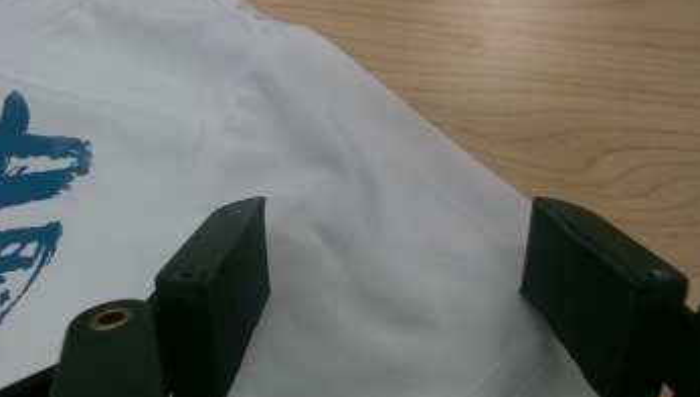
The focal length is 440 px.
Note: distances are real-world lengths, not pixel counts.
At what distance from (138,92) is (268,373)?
104 mm

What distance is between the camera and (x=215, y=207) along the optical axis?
116mm

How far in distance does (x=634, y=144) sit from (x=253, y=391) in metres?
0.122

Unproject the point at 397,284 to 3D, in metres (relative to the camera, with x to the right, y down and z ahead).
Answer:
(0.010, 0.018, 0.091)

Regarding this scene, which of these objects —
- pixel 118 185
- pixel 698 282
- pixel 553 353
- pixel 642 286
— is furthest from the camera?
pixel 118 185

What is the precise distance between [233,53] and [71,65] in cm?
5.5

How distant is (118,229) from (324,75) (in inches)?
3.00

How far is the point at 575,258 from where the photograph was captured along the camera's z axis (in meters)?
0.075

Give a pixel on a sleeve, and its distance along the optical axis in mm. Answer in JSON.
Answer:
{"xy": [427, 213], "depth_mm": 99}

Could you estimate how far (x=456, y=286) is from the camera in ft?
0.295

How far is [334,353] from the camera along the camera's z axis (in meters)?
0.086

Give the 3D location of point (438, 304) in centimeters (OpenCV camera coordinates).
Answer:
(1.8, 2.1, 8.8)

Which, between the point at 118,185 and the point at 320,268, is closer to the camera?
the point at 320,268

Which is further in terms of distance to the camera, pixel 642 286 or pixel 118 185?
pixel 118 185

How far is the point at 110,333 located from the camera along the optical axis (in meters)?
0.062

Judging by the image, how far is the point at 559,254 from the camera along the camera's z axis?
0.259ft

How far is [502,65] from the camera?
144 millimetres

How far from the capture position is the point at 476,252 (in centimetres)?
9.4
